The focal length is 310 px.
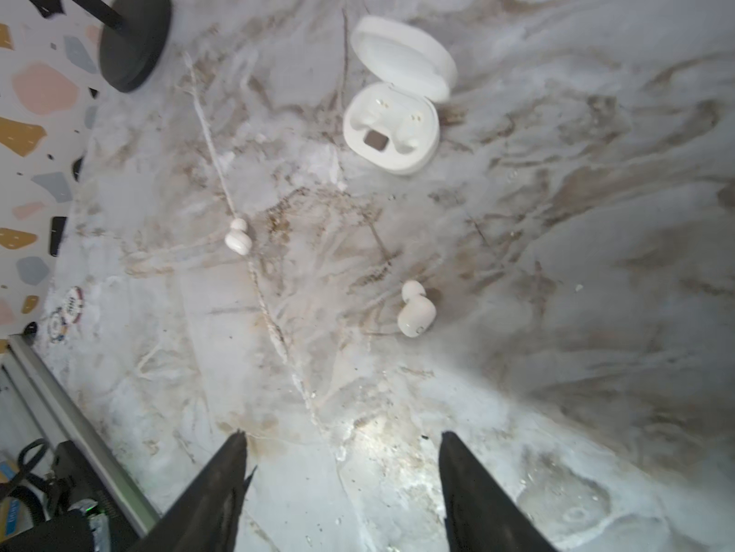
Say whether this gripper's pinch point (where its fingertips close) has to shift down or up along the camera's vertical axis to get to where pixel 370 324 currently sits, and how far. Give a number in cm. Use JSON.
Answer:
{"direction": "up", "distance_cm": 2.3}

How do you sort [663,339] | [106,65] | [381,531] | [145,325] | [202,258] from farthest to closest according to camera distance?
[106,65], [145,325], [202,258], [381,531], [663,339]

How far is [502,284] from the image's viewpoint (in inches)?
6.36

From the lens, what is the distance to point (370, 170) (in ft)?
0.647

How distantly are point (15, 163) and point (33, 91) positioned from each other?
0.279ft

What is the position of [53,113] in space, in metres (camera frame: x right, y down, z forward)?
(-0.405, -0.195, 0.362)

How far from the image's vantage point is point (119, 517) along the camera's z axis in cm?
25.4

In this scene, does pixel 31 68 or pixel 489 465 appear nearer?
pixel 489 465

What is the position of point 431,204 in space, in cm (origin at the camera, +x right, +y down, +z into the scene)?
(3.6, -3.9, 18.0)

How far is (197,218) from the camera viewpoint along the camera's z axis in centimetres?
25.7

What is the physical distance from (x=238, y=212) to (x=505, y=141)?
0.190m

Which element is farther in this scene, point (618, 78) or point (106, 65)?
point (106, 65)

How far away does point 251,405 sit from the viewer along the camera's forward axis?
0.216 m

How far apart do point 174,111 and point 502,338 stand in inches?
13.19

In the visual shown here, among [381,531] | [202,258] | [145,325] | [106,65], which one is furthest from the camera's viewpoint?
[106,65]

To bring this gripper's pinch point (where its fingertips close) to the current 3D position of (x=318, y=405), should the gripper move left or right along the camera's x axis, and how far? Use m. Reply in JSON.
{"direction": "left", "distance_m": 0.025}

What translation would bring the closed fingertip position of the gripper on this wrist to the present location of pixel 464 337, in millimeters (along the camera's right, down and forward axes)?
(57, -20, 71)

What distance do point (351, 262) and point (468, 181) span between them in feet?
0.262

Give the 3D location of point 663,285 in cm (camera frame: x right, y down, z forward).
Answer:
(12.2, 0.4, 13.8)

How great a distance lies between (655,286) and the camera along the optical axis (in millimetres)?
139

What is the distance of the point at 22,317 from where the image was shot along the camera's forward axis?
0.397 meters

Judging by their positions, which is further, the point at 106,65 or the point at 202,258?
the point at 106,65

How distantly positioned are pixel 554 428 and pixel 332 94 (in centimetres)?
22.3

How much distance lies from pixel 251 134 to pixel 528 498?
10.90 inches

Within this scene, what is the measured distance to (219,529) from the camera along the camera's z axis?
0.077m

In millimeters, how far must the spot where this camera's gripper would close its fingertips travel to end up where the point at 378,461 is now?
96

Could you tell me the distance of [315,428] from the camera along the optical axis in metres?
0.194
